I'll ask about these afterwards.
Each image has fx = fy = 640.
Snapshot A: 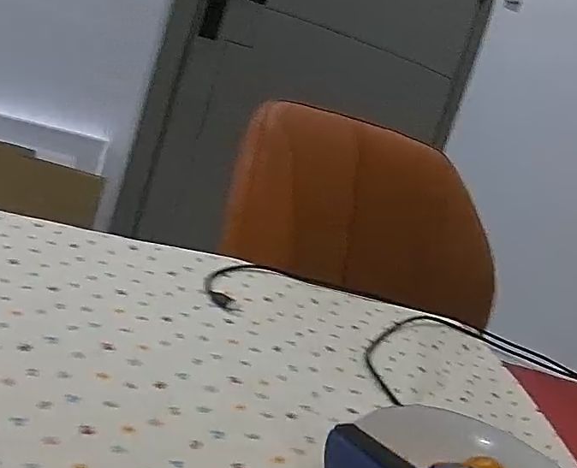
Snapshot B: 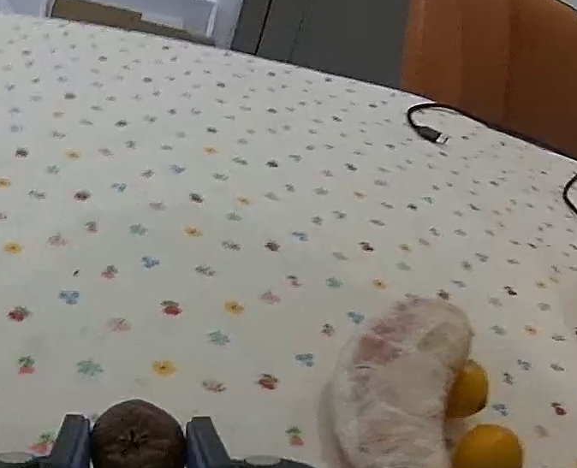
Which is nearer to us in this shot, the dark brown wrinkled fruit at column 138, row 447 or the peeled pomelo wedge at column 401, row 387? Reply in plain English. Pretty sure it's the dark brown wrinkled fruit.
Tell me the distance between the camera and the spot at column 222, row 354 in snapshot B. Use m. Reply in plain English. Maybe 0.22 m.
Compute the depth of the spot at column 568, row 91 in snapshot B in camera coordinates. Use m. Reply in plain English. Depth: 0.80 m.
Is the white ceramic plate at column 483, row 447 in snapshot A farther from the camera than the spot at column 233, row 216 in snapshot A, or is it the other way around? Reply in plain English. The farther one is the spot at column 233, row 216 in snapshot A.
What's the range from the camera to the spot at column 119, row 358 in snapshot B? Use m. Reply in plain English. About 0.20 m from the camera.
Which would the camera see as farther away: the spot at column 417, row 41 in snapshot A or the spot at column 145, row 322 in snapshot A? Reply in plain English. That's the spot at column 417, row 41 in snapshot A.
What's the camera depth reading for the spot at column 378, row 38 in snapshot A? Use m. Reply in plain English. Roughly 1.75 m from the viewpoint.
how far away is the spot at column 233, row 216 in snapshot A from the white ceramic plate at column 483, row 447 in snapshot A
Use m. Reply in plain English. Looks like 0.36 m.
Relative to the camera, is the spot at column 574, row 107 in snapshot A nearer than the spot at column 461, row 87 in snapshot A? yep
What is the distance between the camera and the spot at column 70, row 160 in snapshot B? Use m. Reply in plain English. Close to 0.30 m.
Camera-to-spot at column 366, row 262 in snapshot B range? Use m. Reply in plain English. 0.31 m, roughly.
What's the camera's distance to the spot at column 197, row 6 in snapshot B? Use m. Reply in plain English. Depth: 1.61 m.
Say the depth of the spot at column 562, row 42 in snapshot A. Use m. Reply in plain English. 1.43 m, roughly.
